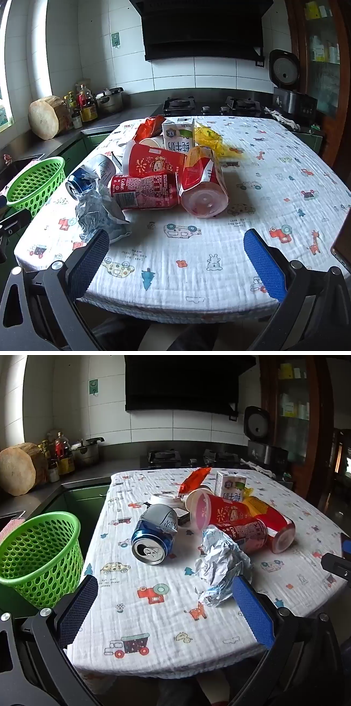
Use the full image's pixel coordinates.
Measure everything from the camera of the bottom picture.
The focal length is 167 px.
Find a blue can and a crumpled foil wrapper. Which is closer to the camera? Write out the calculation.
Blue can: at (154, 535), depth ≈ 25.2 cm
Crumpled foil wrapper: at (220, 565), depth ≈ 18.9 cm
Depths: 18.9 < 25.2
Answer: crumpled foil wrapper
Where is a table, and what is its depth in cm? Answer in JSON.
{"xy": [153, 657], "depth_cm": 14.8}
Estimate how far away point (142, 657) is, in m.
0.148
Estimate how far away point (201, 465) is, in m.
0.943
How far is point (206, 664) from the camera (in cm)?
14.5
